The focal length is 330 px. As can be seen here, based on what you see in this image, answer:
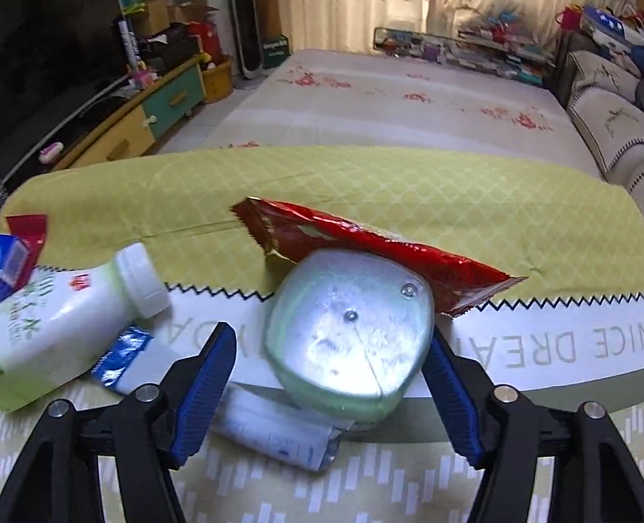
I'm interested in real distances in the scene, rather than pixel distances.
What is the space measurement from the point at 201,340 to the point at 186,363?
83 mm

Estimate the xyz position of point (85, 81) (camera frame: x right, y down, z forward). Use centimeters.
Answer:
(-122.7, -90.3, 116.3)

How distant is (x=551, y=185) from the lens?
0.199 meters

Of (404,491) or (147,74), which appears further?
(147,74)

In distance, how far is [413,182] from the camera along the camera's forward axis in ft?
0.674

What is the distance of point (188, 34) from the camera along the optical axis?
1.497m

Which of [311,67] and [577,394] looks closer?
[577,394]

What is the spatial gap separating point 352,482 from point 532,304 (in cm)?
13.9

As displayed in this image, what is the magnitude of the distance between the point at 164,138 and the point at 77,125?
553mm

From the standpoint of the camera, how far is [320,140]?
1.209 metres

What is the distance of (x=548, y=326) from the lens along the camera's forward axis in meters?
0.155

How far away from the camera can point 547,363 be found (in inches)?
5.69

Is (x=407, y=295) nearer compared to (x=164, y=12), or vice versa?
(x=407, y=295)

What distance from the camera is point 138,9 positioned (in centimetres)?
117.5

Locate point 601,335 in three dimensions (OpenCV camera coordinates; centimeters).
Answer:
(17.4, 4.9, 14.5)

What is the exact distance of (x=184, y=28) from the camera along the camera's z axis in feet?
4.785

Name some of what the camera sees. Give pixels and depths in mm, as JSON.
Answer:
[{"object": "red snack wrapper", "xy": [389, 248], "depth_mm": 112}, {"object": "blue-and-white tube", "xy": [270, 426], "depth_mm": 110}, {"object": "green foil-lidded cup", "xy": [353, 340], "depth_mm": 98}, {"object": "green-and-white bottle", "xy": [57, 330], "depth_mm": 128}]

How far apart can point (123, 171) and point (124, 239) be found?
0.075 m
